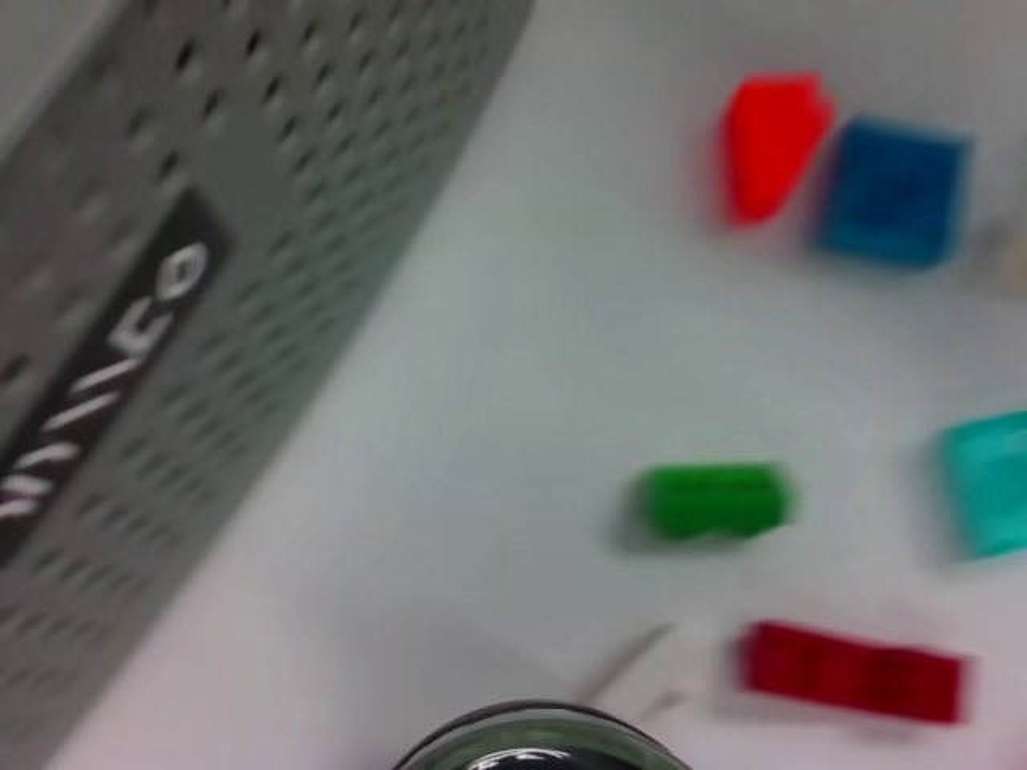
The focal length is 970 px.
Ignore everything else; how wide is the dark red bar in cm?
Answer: 1.6 cm
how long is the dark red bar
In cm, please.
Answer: 5.6 cm
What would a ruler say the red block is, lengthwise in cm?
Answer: 3.8 cm
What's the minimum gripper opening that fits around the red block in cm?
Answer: 2.7 cm
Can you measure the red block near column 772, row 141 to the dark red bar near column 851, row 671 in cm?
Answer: 13.5 cm
